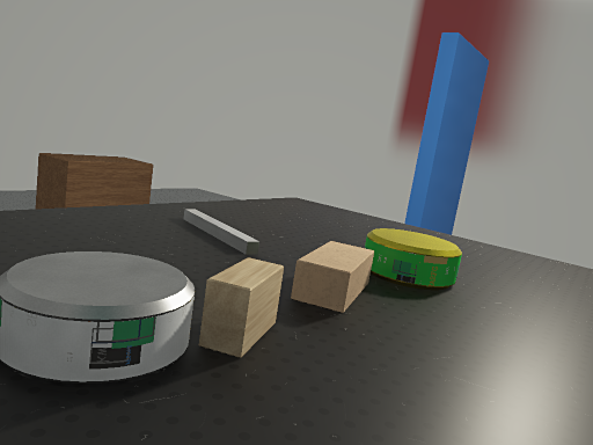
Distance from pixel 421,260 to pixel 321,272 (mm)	116 millimetres
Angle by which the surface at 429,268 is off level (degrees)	90°
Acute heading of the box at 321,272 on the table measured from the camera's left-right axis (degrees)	70°
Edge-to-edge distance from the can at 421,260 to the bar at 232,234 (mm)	96 millimetres
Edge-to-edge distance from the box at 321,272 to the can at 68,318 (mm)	97 millimetres
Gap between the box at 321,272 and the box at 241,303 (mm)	47 millimetres
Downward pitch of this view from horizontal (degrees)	10°
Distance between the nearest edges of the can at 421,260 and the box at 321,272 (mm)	21 millimetres
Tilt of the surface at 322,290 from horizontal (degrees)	90°
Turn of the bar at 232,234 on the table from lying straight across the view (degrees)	54°
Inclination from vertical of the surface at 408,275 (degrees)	0°
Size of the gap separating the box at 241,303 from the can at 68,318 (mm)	5 millimetres
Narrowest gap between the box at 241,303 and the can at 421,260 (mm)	155 millimetres
